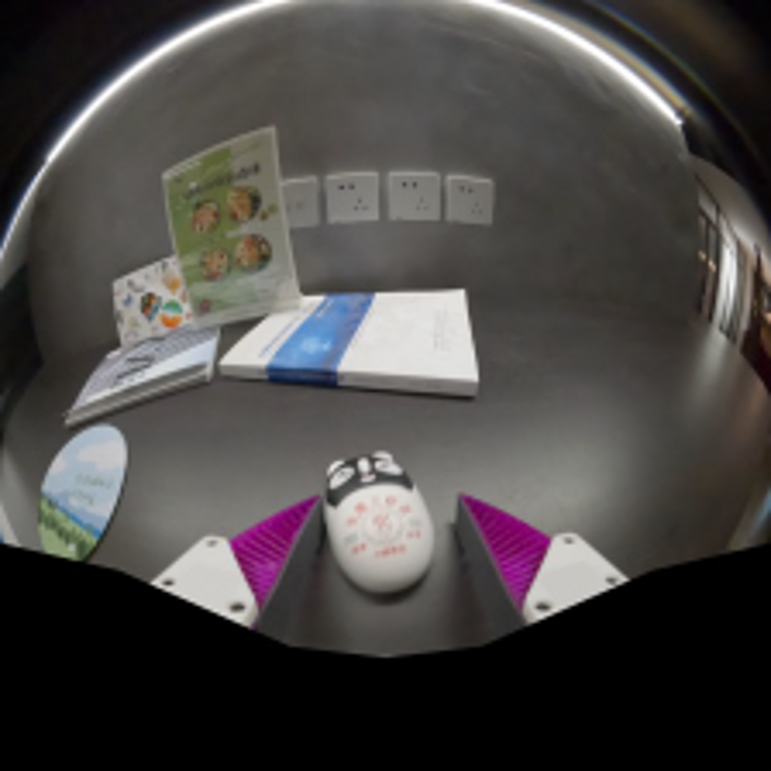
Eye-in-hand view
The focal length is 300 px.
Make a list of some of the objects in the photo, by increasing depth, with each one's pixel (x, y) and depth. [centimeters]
white wall socket: [208, 576], 7.0 cm
stacked booklet: [411, 342], 34.7 cm
green menu sign: [225, 215], 35.8 cm
white wall socket: [301, 194], 41.7 cm
white wall socket: [349, 197], 43.1 cm
white wall socket: [411, 194], 43.4 cm
white patterned card: [153, 301], 44.2 cm
white wall socket: [469, 201], 44.3 cm

